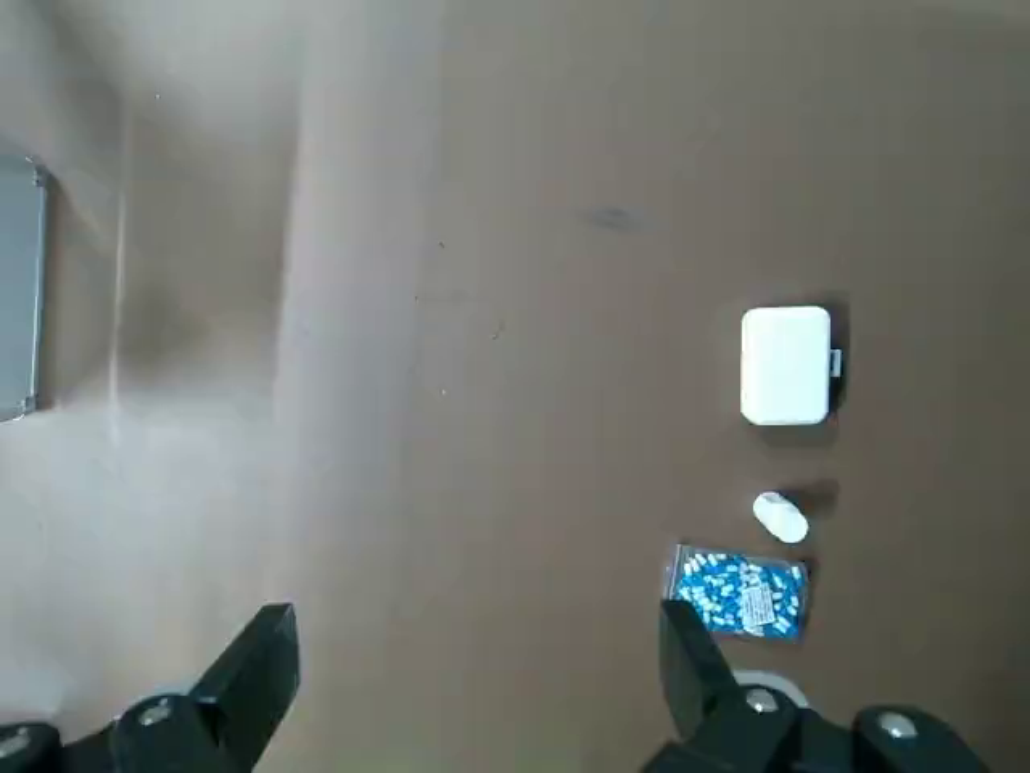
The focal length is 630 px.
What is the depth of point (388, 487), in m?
0.63
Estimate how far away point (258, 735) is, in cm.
12.0
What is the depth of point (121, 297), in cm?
60.9
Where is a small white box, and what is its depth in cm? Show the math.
Pixel: (784, 342)
Edges: (786, 308), (786, 424)
Apparent size = 424 - 308 = 116 px
Actual size ≈ 10.6 cm
Distance from the camera = focal length * actual size / apparent size = 630 * 10.6 / 116 = 57.6 cm
